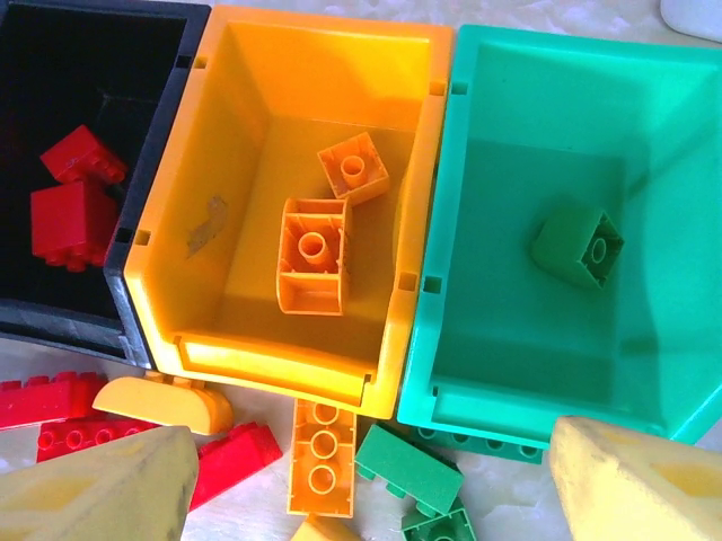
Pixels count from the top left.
| distant one of the point at (412, 280), the point at (348, 358) | The point at (348, 358). |
| straight-line distance the bins at (419, 169) to the point at (412, 280) | 4.8 cm. |
| the bins at (419, 169) depth estimate | 18.5 cm. |
| estimated depth of the point at (316, 129) | 27.7 cm. |
